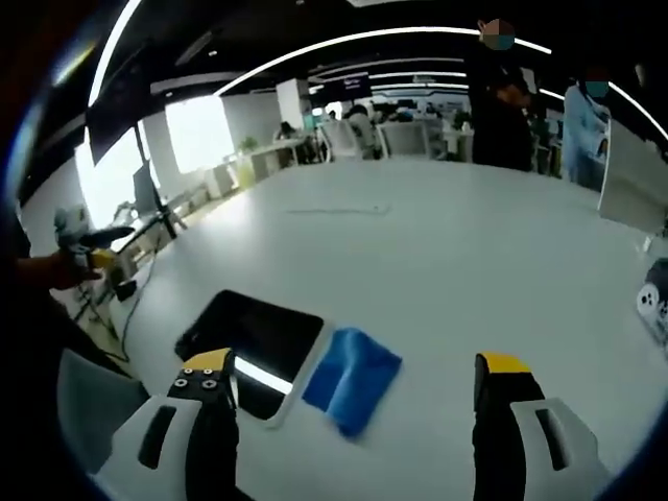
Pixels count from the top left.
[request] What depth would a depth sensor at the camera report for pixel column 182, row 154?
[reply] Approximately 343.6 cm
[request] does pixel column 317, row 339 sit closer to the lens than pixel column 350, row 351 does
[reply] No
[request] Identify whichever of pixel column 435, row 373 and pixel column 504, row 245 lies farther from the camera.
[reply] Pixel column 504, row 245
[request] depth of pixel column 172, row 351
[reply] Approximately 25.9 cm
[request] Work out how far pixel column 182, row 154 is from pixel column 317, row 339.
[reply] Approximately 527.0 cm
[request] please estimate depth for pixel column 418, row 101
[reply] Approximately 464.3 cm
